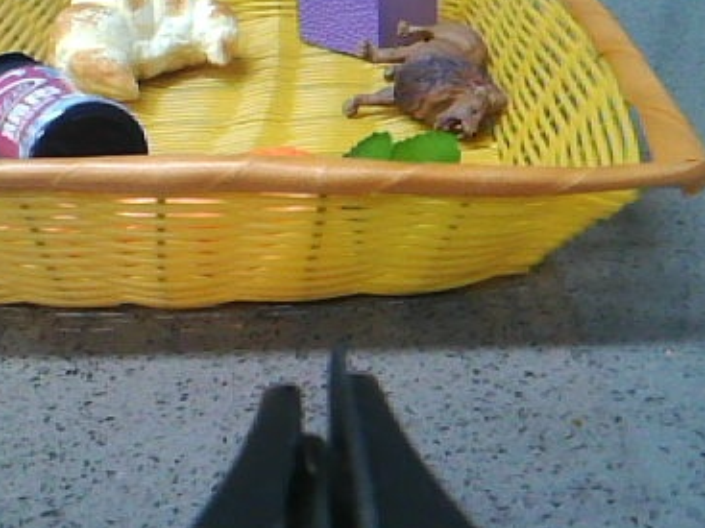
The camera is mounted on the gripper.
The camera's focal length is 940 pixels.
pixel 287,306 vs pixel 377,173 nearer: pixel 377,173
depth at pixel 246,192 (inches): 10.1
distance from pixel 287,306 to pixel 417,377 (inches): 2.2
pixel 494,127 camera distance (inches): 16.8
